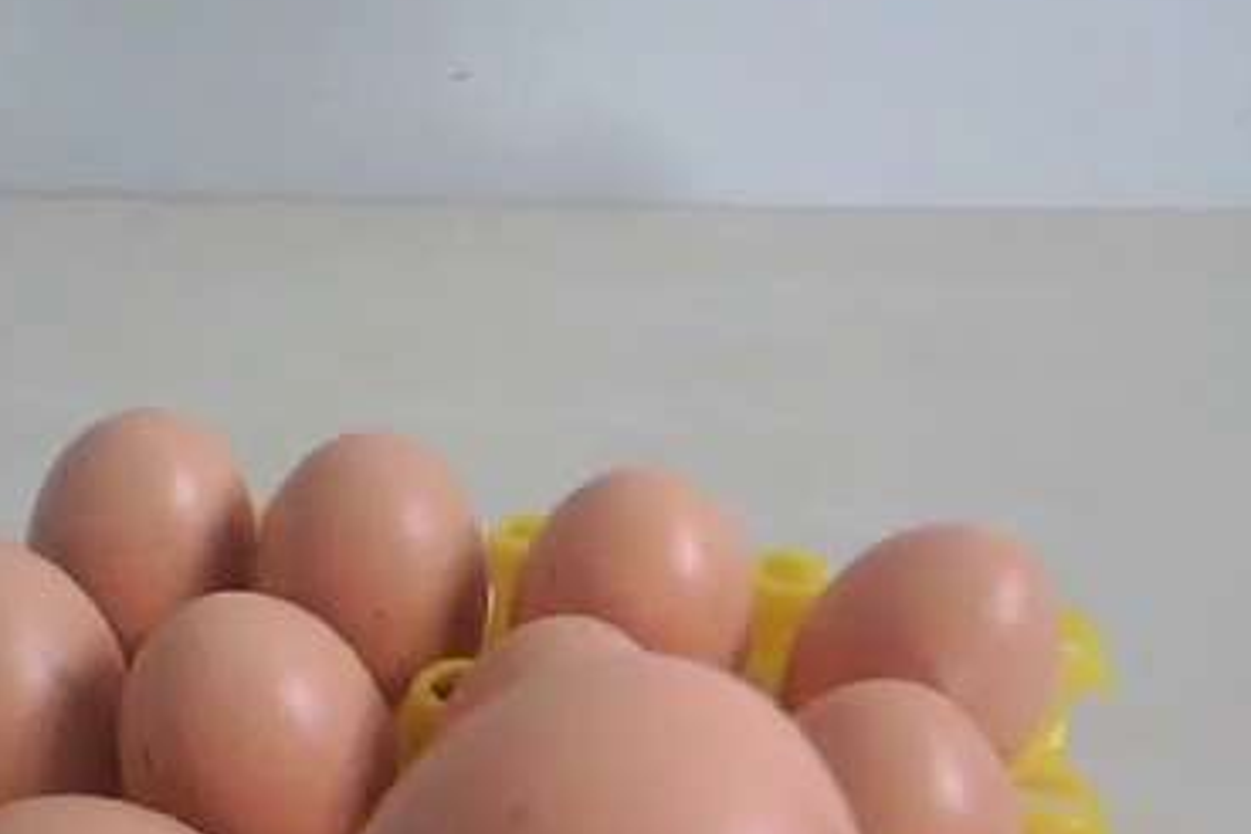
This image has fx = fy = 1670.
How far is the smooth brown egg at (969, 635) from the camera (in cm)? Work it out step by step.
Actual size: about 4.1 cm
Edge pixels: (819, 602), (1061, 655)
Size in the image = sqrt((1061 - 819)^2 + (655 - 602)^2) = 248 px
Distance = focal length * actual size / size in the image = 1670 * 4.1 / 248 = 27.6 cm
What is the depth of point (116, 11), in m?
0.516
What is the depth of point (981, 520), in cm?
39.6
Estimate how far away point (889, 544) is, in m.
0.280
